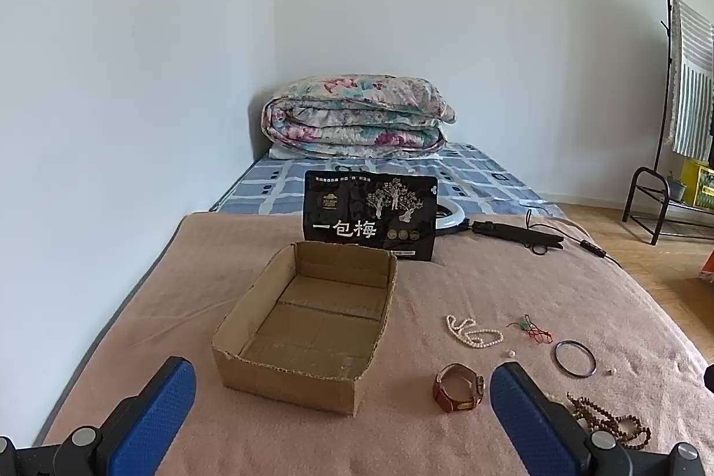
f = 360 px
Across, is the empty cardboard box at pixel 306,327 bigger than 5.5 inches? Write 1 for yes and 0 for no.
1
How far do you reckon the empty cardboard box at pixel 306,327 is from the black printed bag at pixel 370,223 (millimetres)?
239
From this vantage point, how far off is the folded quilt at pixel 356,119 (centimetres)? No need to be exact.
128
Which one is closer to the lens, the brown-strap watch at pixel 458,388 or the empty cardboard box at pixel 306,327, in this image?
brown-strap watch
